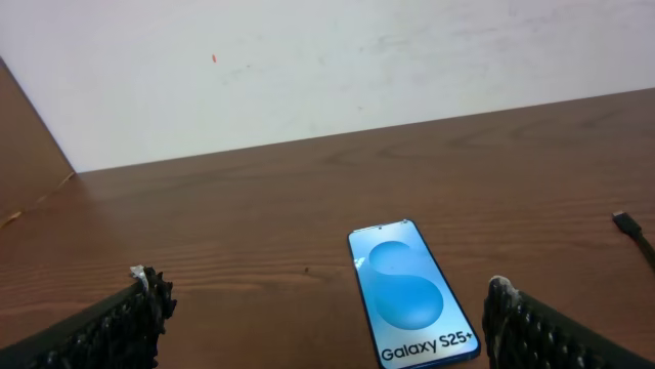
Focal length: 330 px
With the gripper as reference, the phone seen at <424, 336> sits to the right.
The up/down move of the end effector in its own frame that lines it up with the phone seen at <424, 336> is 141 millimeters down.
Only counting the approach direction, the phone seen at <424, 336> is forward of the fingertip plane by 104 millimeters.
